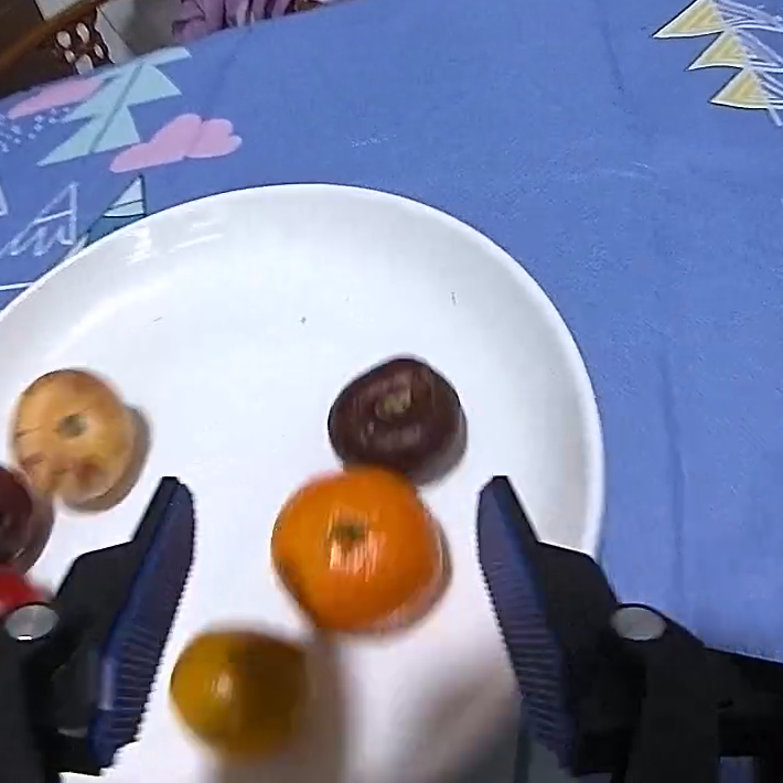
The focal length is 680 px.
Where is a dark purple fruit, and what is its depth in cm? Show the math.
Location: (398, 419)
Edge pixels: (335, 399), (466, 435)
Size in pixels = sqrt((466 - 335)**2 + (435 - 399)**2) = 136 px
Actual size ~ 4.2 cm
Depth = focal length * actual size / size in pixels = 680 * 4.2 / 136 = 21.0 cm
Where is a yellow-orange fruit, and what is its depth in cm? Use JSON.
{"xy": [238, 689], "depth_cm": 14.4}
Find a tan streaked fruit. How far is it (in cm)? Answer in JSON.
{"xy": [76, 436], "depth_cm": 22.4}
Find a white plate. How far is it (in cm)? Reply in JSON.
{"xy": [291, 265], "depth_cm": 28.0}
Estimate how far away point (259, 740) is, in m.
0.142
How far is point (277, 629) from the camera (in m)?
0.188
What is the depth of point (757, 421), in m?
0.196
